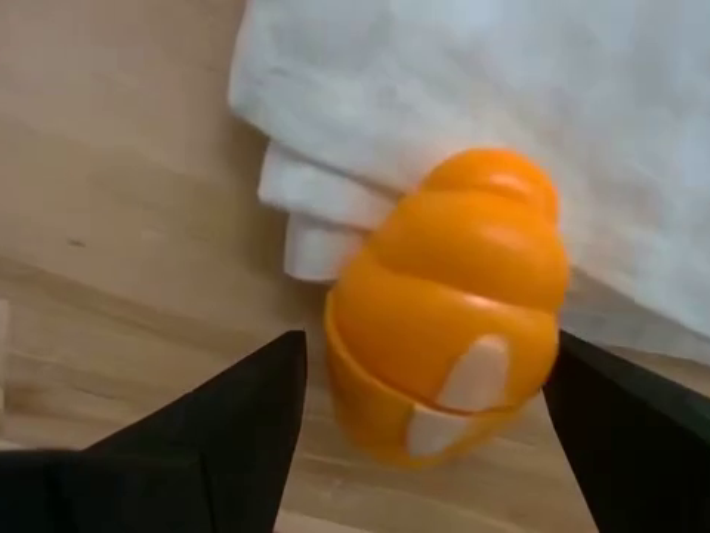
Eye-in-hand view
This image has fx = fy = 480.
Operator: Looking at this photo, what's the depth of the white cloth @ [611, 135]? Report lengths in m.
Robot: That's 0.09 metres.
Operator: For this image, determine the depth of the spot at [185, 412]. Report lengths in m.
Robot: 0.07 metres.
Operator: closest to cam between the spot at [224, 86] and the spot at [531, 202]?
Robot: The closer one is the spot at [531, 202].
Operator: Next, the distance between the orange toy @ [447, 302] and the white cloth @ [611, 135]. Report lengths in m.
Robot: 0.05 metres or so.
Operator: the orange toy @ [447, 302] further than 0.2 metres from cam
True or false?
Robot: False
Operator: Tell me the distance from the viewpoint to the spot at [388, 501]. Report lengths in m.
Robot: Around 0.14 metres.
